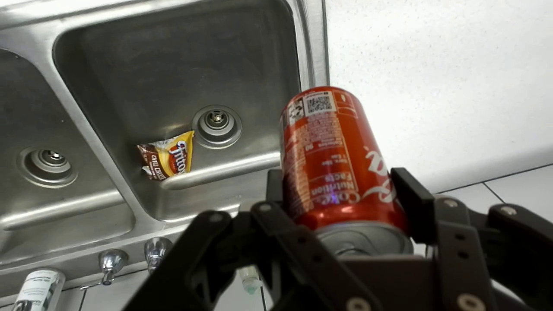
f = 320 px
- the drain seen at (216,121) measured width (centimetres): 10.5
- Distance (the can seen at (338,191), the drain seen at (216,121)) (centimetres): 58.3
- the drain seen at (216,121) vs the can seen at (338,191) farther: drain
